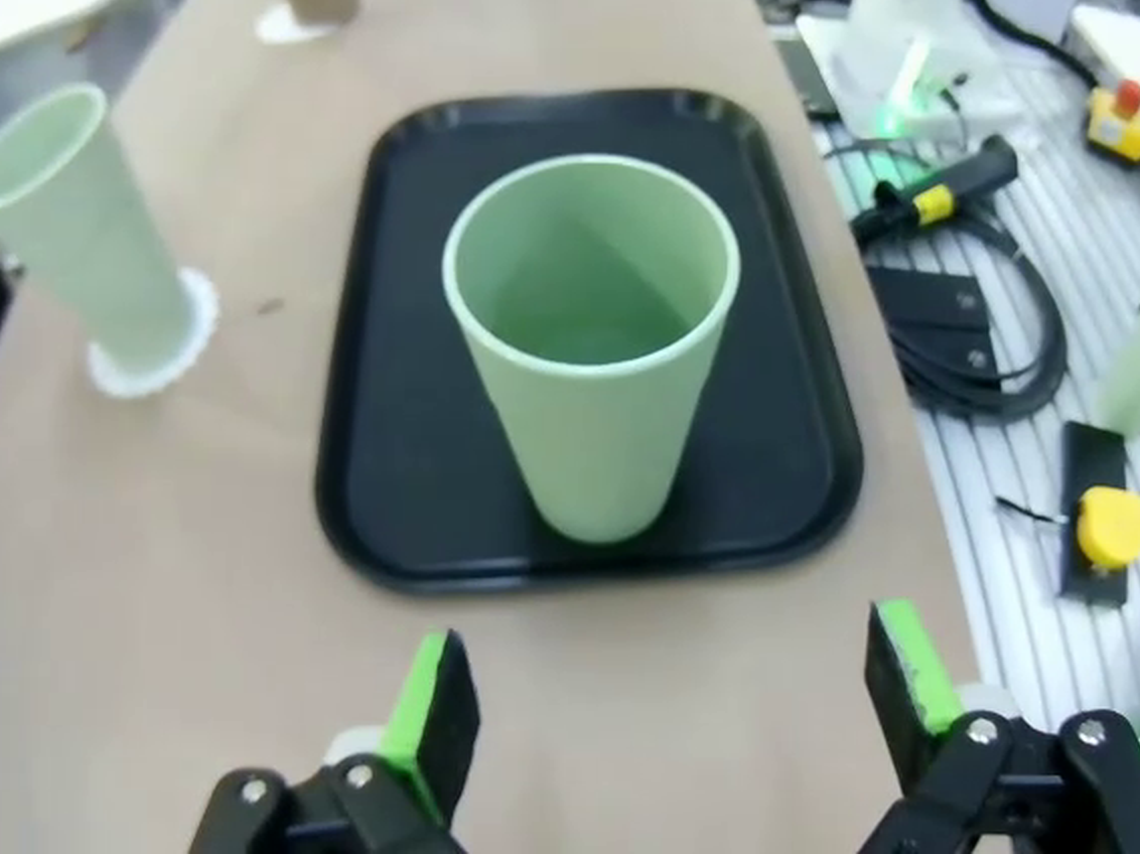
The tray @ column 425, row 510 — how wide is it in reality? About 26.0 centimeters
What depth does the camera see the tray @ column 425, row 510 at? About 33.4 centimeters
